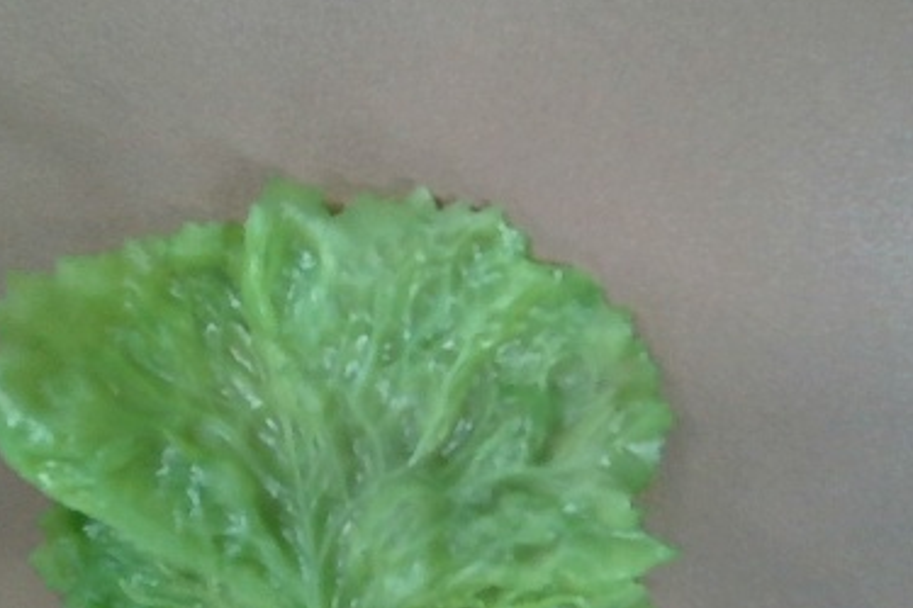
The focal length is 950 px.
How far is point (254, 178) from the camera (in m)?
0.163
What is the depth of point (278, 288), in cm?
15.5
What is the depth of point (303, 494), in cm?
15.7
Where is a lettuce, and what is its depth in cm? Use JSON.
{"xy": [303, 417], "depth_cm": 15.6}
